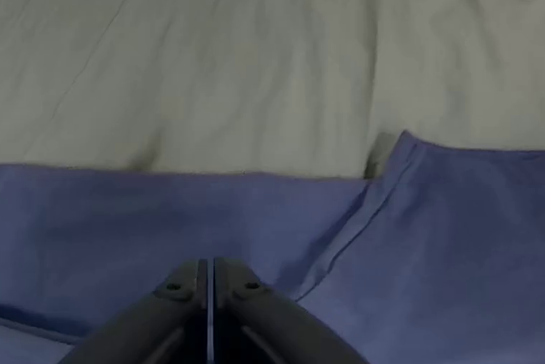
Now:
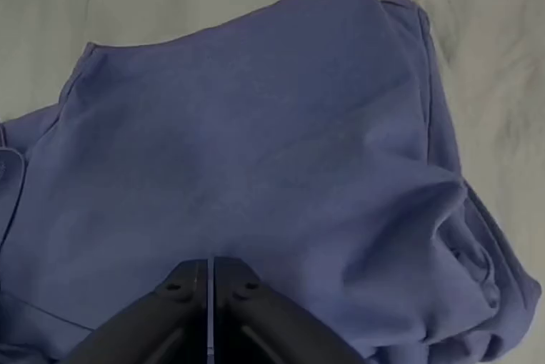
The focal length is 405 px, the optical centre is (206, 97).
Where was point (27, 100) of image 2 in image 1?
[304, 158]
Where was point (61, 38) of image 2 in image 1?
[340, 104]
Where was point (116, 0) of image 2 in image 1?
[398, 86]
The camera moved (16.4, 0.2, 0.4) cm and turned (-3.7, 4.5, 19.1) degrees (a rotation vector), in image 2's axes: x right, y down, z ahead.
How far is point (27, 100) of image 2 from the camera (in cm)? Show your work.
In image 1: (304, 158)
Lens distortion: too large to triangulate
Depth ≈ 24.7 cm
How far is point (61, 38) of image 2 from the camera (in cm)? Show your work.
In image 1: (340, 104)
Lens distortion: too large to triangulate
Depth ≈ 26.7 cm
